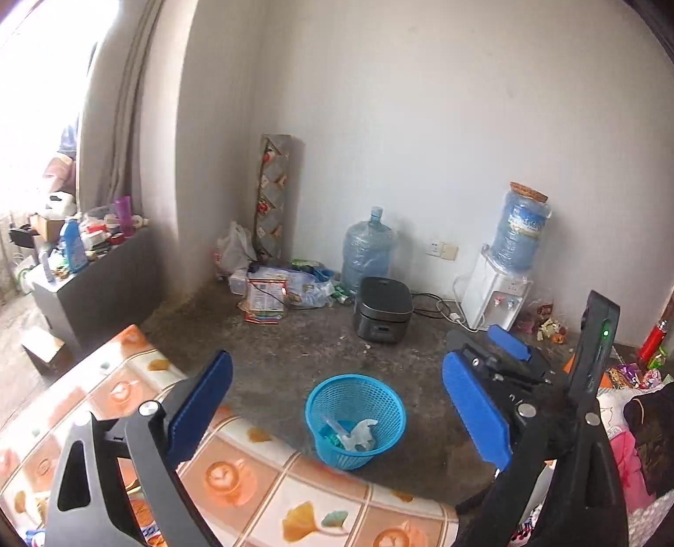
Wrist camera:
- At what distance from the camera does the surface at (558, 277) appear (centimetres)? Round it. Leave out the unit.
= 130
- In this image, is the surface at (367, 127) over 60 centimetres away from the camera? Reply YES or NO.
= YES
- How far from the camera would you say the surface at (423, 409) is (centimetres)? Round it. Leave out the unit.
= 87
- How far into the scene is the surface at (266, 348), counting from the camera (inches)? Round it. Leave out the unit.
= 41
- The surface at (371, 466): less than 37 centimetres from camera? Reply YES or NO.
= NO
